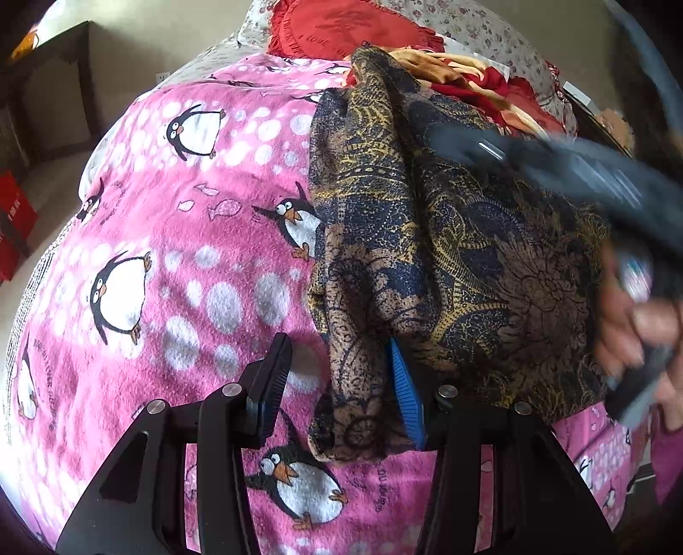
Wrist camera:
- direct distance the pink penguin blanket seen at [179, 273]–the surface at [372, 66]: 6.8 in
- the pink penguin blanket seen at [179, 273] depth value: 4.3 in
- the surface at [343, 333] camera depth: 4.3 in
